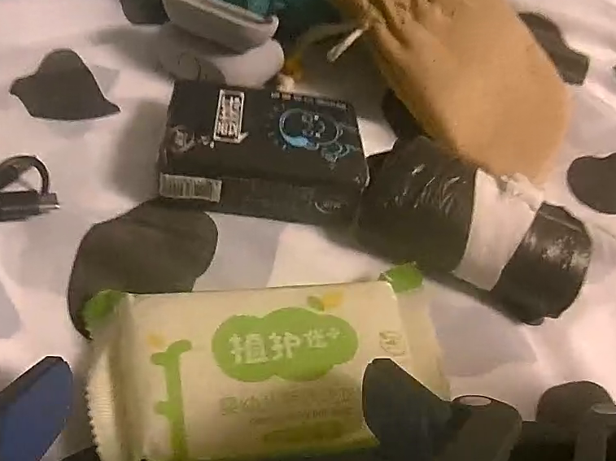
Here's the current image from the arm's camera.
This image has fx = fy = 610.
Would you be wrong to say the pale green soap pack is in neither the centre nor the left of the picture? Format: JSON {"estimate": "yes"}
If the pale green soap pack is the target, which direction of camera turn would correct the aim, right or left? Format: JSON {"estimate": "left"}
